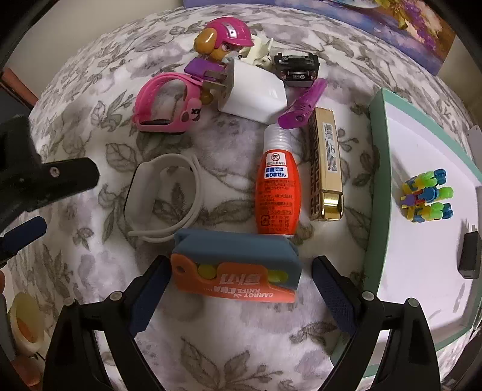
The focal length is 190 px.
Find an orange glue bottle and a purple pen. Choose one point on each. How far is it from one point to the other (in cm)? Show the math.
Orange glue bottle: at (276, 186), depth ≈ 10.2 cm
Purple pen: at (303, 104), depth ≈ 9.8 cm
Gap in the image plane ≈ 5.7 cm
Depth gap = 10.2 - 9.8 = 0.4 cm
Distance = √(gap in the image plane² + depth gap²) = √(5.7² + 0.4²) = 5.7 cm
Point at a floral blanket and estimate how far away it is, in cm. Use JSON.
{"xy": [217, 346], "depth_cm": 10.3}
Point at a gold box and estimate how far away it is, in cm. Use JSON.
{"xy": [325, 164], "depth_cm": 10.2}
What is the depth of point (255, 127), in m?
0.130
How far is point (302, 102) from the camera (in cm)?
10.1
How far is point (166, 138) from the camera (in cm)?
13.4
